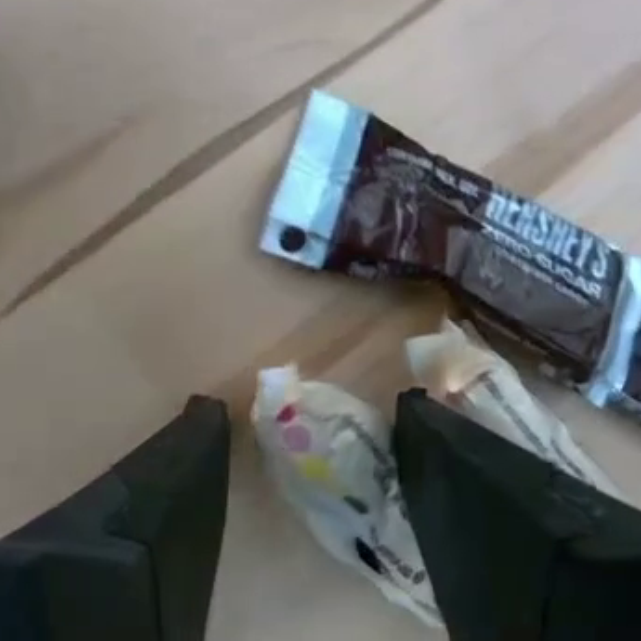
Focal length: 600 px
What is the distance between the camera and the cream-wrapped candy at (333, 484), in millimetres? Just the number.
102
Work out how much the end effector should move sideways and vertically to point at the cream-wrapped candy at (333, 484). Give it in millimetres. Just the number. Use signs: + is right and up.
+2, -7
